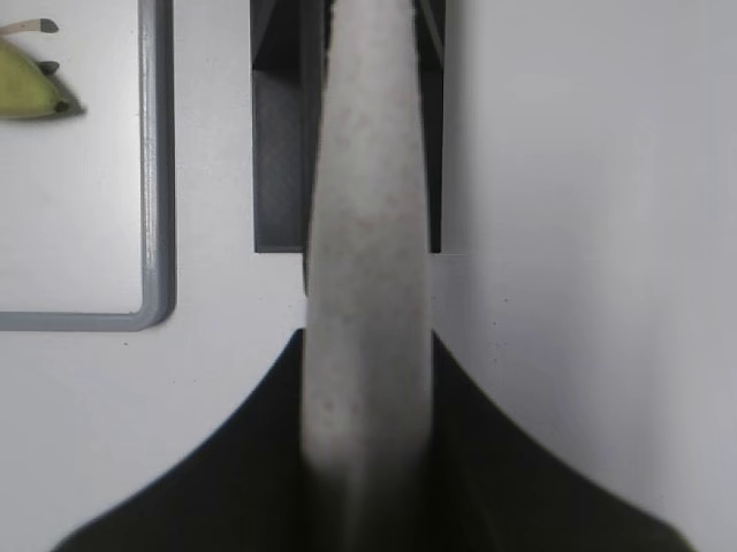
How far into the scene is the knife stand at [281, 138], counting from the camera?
approximately 230mm

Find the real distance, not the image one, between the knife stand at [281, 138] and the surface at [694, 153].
approximately 173mm

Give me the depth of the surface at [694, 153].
approximately 240mm

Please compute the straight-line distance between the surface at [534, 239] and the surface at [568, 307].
approximately 33mm

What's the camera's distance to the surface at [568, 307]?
approximately 245mm

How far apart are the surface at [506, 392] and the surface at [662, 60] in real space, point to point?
approximately 154mm

